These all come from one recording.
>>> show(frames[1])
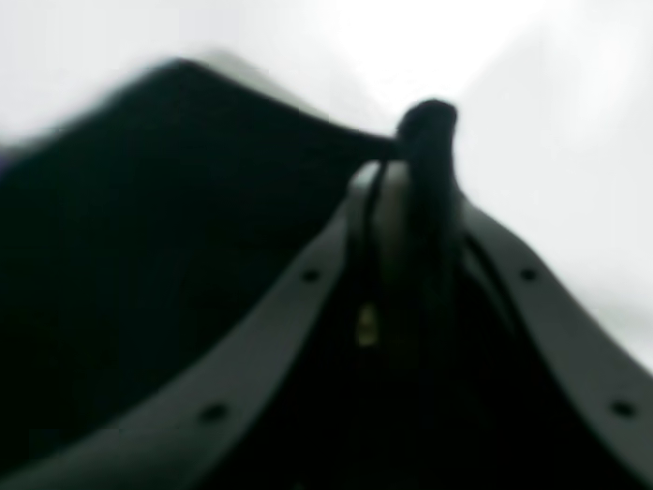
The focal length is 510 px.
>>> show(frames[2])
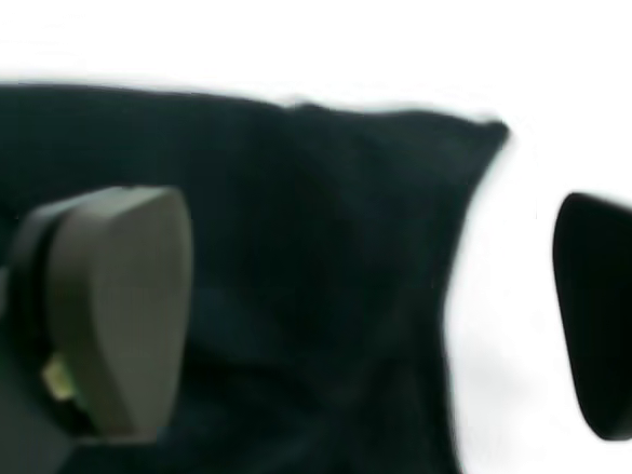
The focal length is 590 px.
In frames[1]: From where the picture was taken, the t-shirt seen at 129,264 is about 17.4 cm away.
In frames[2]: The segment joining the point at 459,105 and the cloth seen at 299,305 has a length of 9.1 cm.
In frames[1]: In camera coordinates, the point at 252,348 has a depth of 7.5 cm.
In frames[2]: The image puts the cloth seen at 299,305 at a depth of 16.4 cm.
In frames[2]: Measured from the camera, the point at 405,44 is 20.6 cm away.
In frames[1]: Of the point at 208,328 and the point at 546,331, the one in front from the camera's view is the point at 546,331.
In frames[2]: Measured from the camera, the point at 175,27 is 22.5 cm away.
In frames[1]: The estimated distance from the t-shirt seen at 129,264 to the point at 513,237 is 12.4 cm.
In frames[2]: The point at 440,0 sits 20.4 cm from the camera.
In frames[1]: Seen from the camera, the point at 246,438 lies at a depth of 6.0 cm.
